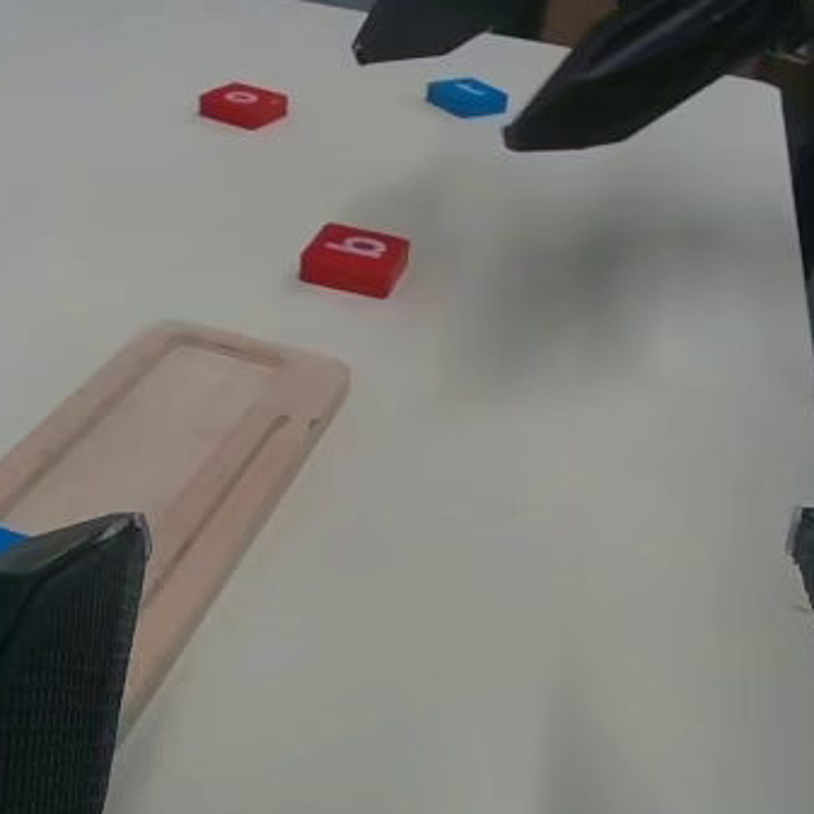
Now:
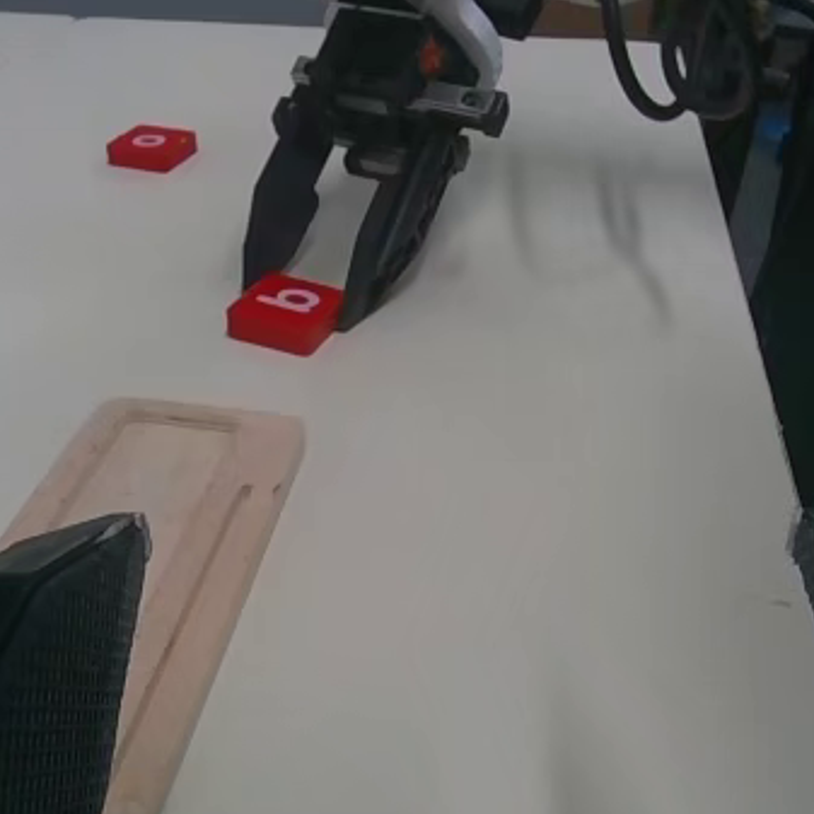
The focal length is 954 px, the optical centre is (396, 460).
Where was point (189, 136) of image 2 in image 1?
[281, 99]
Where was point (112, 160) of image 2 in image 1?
[203, 112]
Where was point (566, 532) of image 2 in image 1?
[596, 509]
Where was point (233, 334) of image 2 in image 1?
[302, 276]
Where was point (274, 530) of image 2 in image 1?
[304, 462]
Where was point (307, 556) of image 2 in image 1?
[333, 491]
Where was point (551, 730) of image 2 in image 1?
[552, 690]
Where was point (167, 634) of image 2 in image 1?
[183, 537]
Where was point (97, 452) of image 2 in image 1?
[143, 365]
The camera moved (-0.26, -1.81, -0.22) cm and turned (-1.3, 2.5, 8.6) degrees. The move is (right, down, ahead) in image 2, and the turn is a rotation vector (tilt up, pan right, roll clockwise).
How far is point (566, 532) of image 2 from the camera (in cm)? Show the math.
Same point in image 1: (596, 509)
Lens distortion: small
Without the rotation = (596, 509) rotated by (1.3, -2.5, -8.6) degrees = (556, 460)
Disparity in y = 460 - 532 = -72 px
Pixels from centre = 460 - 460 = 0 px
Depth = (focal length * move down - pixels from centre * move ahead) / disparity = (954 * (-1.81) - 0 * (-0.22)) / (-72) = (-1726.74 - 0) / (-72) = -1726.74 / (-72) = 24.0 cm
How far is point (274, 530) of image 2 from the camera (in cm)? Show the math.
Same point in image 1: (304, 462)
Lens distortion: small
Without the rotation = (304, 462) rotated by (1.3, -2.5, -8.6) degrees = (262, 457)
Disparity in y = 457 - 530 = -73 px
Pixels from centre = 457 - 460 = -3 px
Depth = (focal length * move down - pixels from centre * move ahead) / disparity = (954 * (-1.81) - (-3) * (-0.22)) / (-73) = (-1726.74 - 0.66) / (-73) = -1727.4 / (-73) = 23.7 cm
